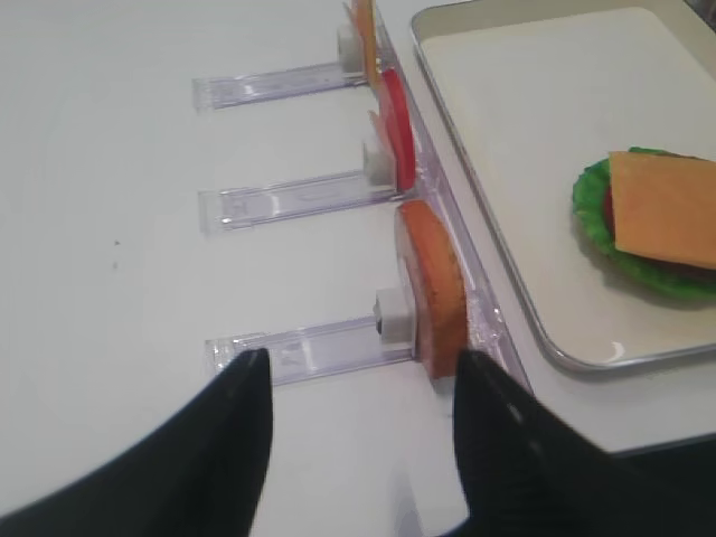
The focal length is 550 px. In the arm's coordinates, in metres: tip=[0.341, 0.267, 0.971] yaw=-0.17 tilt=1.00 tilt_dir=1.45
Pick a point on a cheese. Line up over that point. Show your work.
Cheese: at (662, 195)
Going straight down, the gripper lands at: (393, 526)
Gap right in the image: about 0.176 m
Gap up in the image: about 0.174 m
Image right, in the arm's axes = (cos(yaw), sin(yaw)) = (cos(-0.17), sin(-0.17)) = (0.986, -0.169)
Image up, in the arm's axes = (-sin(yaw), cos(yaw)) = (0.169, 0.986)
Move = gap right * image right + gap up * image up = 0.176 * (0.986, -0.169) + 0.174 * (0.169, 0.986) = (0.203, 0.142) m
Target = tip + move = (0.341, 0.267) + (0.203, 0.142) = (0.544, 0.409) m
Distance to move = sqrt(0.203^2 + 0.142^2) = 0.248 m
Lined up to begin with (within 0.02 m)? 0.248 >= 0.02, so no
